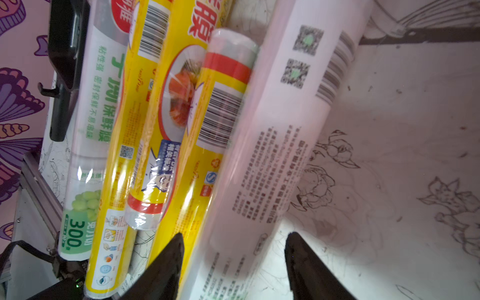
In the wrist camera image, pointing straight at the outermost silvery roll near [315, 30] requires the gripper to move up.
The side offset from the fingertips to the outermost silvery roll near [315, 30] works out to 3 cm right.
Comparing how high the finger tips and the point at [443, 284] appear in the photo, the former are higher.
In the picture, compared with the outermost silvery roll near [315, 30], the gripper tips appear lower.
